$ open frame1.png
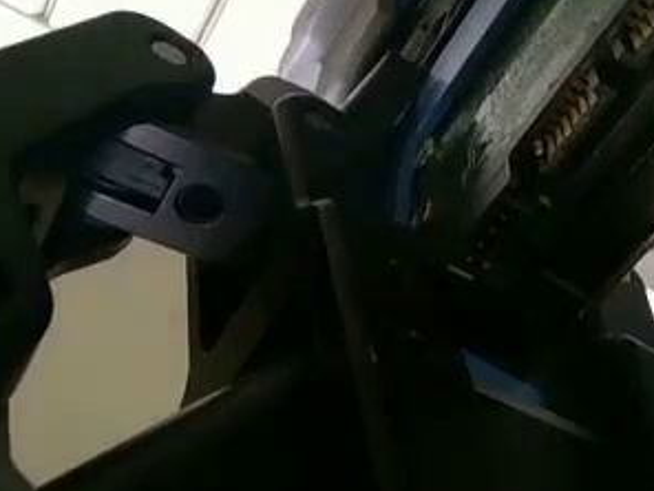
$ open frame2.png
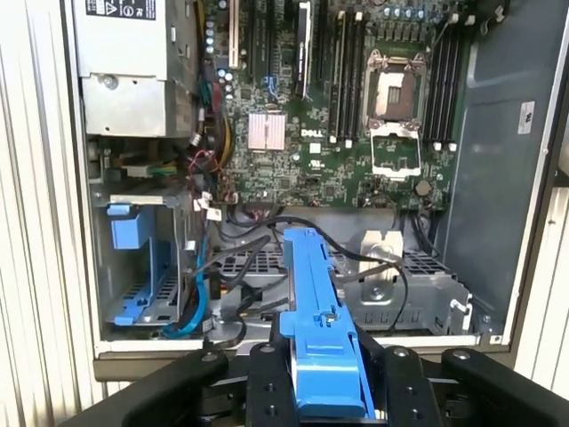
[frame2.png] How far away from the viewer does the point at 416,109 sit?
45.0 centimeters
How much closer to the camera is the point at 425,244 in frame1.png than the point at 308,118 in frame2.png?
33.5 centimeters
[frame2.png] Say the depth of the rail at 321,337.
11.6 centimeters
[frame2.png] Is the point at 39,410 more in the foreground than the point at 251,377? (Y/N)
N
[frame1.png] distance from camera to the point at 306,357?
8.9 centimeters
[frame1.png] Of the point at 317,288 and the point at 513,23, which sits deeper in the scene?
the point at 513,23
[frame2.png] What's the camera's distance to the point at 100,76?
27.7 centimeters
